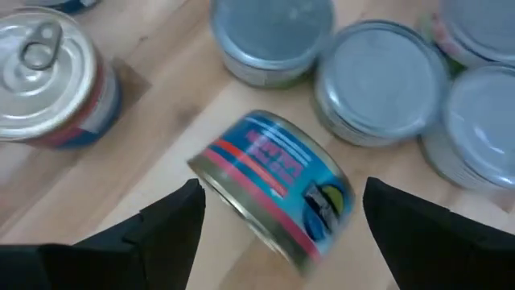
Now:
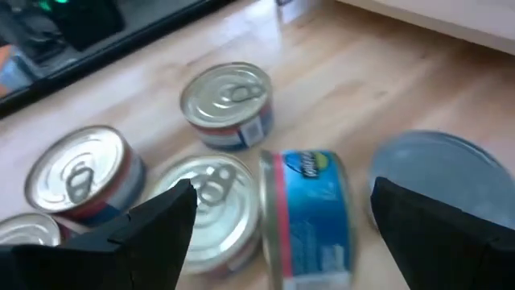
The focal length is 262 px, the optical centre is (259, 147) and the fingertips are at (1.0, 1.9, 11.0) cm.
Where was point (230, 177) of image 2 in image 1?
[55, 35]
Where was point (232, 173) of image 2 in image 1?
[56, 31]
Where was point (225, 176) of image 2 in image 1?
[49, 35]
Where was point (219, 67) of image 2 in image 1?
out of view
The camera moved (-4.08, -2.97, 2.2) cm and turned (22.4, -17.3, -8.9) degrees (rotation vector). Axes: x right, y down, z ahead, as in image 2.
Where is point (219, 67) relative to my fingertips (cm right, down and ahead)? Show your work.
Same point in image 1: out of view, so can't triangulate
Estimated depth ~ 26.0 cm
Right of the camera = (x - centre x) * depth / focal length = (219 - 259) * 26.0 / 262 = -4.0 cm
Down from the camera = (y - centre y) * depth / focal length = (67 - 147) * 26.0 / 262 = -7.9 cm
Offset = (right, down, depth) - fingertips = (-4.0, -7.9, 26.0) - (1.0, 1.9, 11.0) = (-5.0, -9.8, 15.0) cm
Between the fingers? no
